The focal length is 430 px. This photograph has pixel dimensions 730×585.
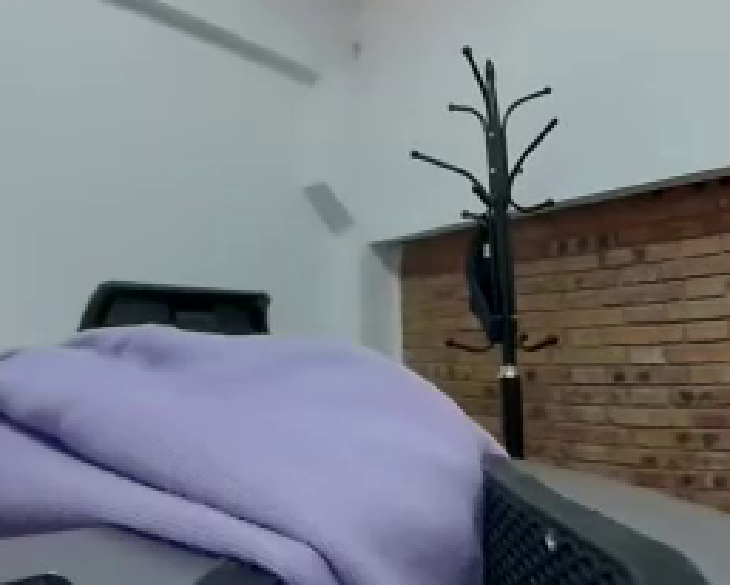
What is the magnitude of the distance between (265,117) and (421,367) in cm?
112.8

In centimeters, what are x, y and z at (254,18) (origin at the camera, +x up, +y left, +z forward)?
(105.6, 47.5, 150.6)

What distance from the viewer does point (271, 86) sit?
5.183 ft

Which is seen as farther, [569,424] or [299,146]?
[299,146]

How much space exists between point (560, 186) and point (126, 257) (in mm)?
1289

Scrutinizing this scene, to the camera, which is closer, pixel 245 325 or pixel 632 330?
pixel 245 325

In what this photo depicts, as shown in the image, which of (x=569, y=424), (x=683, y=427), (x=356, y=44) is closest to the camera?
(x=683, y=427)

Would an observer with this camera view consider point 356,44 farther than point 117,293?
Yes

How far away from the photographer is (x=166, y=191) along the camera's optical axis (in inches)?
52.66

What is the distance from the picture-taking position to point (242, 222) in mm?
1503

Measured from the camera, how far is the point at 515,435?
0.907 metres

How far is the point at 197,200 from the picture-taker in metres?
1.400

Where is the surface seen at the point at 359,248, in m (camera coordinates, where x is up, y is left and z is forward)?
(0.171, 0.024, 1.675)

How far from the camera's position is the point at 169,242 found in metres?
1.338

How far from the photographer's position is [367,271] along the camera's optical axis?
5.526 ft

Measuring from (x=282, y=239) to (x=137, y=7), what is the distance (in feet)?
3.221

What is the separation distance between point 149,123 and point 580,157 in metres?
1.338

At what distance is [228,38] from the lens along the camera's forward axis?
145.5cm

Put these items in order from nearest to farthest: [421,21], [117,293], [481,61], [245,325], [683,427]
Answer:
[117,293], [245,325], [683,427], [481,61], [421,21]

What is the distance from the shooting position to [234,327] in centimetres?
74.3

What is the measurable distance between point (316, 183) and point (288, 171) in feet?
0.391

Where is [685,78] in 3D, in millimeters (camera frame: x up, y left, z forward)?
(543, -797, 807)

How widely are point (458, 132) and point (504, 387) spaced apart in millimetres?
887
